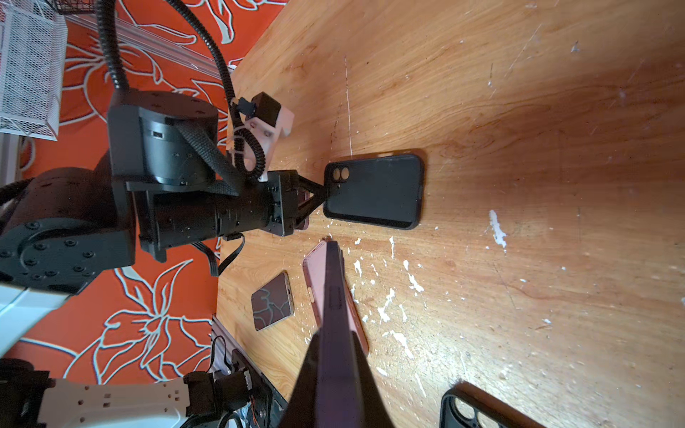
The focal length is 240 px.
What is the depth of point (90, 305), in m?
0.585
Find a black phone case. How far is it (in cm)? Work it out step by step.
Pixel: (379, 198)
Edge pixels: (371, 224), (375, 158)
Size in the image = √((375 − 371)² + (224 − 158)²) = 66 px
Actual size ≈ 7.4 cm
Depth = focal length × actual size / size in the image = 240 × 7.4 / 66 = 26.9 cm
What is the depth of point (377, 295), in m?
0.279
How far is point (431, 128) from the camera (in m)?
0.241
